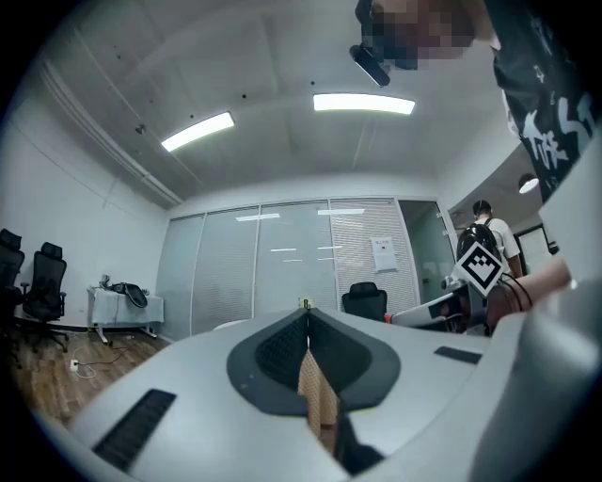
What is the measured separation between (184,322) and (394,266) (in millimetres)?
3260

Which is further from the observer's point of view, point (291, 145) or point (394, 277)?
point (291, 145)

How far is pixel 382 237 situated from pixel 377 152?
1839 mm

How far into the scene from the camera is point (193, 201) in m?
2.45

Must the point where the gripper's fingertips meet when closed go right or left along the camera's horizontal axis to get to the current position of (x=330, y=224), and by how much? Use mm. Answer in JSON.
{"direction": "right", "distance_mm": 379}

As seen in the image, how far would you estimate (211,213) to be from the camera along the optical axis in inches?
90.61

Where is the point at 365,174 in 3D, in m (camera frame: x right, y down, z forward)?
(1.100, -1.171, 2.291)

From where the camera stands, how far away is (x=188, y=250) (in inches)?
82.00

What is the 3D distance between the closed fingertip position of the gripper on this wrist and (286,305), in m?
1.78

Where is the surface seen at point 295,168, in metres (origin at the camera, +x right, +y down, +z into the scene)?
(-0.145, -1.306, 2.442)

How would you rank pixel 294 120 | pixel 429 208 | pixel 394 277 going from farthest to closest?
pixel 429 208, pixel 294 120, pixel 394 277

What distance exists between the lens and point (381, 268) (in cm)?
173.3

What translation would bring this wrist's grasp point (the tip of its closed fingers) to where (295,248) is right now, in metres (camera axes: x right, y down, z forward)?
(-0.117, 0.056, 1.834)

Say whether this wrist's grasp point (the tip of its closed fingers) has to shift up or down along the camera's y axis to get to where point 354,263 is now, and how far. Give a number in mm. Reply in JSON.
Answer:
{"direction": "down", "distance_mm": 250}

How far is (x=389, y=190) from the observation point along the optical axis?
7.044 ft

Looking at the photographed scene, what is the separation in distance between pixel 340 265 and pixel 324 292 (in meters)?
0.41

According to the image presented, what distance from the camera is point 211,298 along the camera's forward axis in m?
1.79

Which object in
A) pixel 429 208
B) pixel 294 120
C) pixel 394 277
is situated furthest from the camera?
pixel 429 208

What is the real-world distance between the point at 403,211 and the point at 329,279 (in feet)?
5.66

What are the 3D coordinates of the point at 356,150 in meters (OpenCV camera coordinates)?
(1.048, -1.808, 2.480)

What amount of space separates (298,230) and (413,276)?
175.1cm

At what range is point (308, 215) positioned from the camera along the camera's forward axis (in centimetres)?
210.1

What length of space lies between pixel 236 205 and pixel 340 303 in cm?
220.9

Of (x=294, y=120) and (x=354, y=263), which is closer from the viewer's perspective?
(x=354, y=263)

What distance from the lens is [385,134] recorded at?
2050 mm

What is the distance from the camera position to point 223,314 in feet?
5.58
